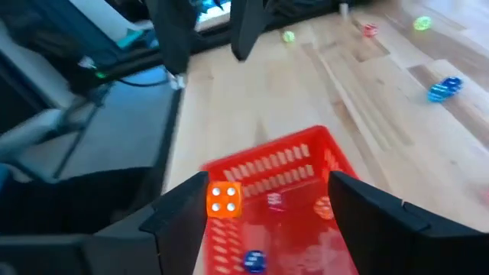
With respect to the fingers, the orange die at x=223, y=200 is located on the left.
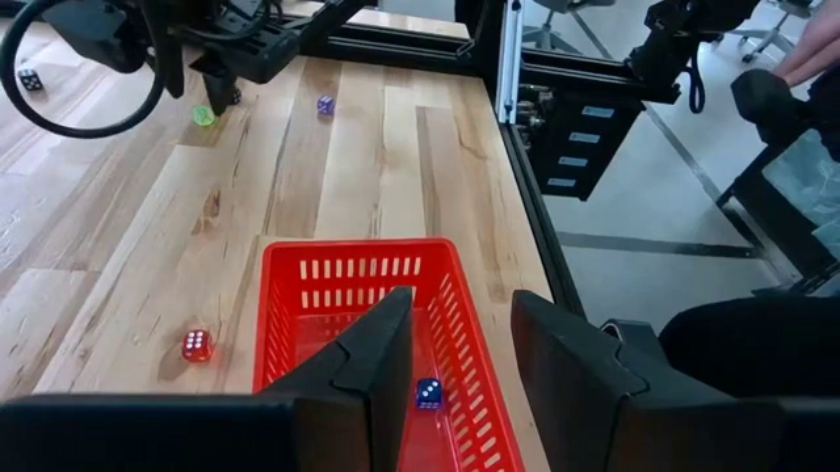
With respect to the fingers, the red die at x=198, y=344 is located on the left.
